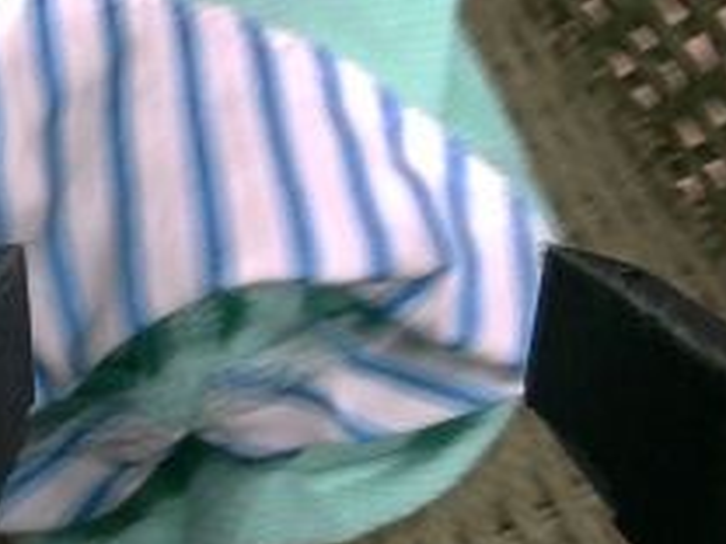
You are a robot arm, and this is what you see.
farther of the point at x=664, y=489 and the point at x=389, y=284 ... the point at x=389, y=284
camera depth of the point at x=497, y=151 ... 186 millimetres
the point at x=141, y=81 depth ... 130 millimetres
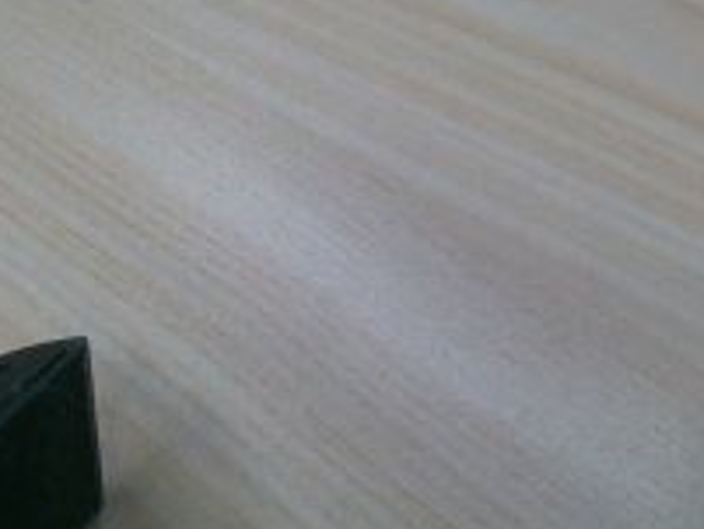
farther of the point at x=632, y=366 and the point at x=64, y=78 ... the point at x=64, y=78
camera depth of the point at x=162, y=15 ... 142 millimetres
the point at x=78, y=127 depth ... 130 millimetres
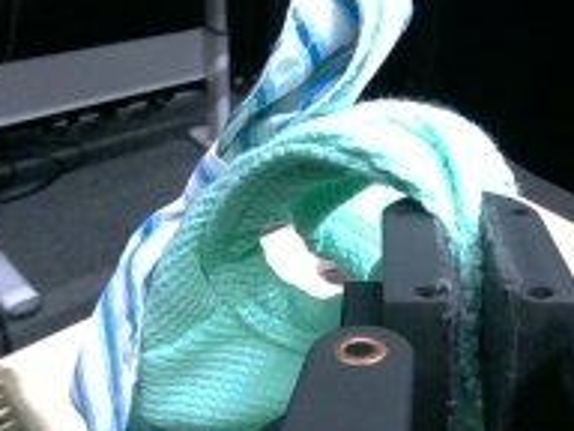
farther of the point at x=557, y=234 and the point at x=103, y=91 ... the point at x=103, y=91
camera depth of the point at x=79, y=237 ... 1755 millimetres
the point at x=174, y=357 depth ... 145 millimetres
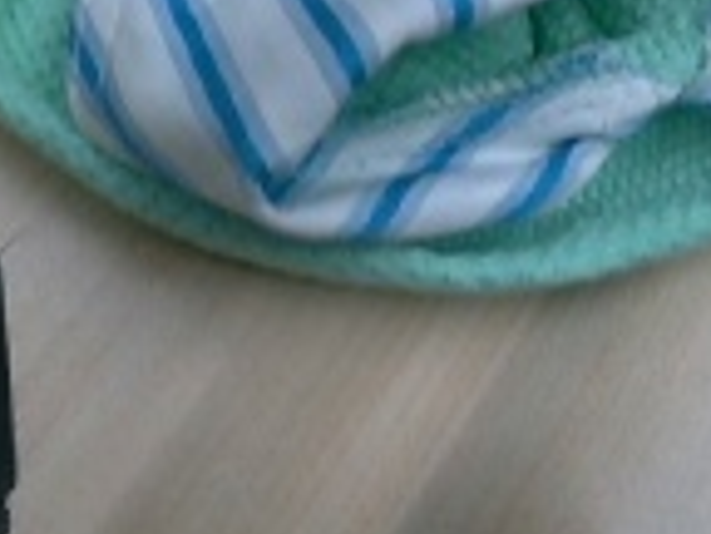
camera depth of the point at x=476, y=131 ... 130 millimetres
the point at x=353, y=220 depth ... 126 millimetres
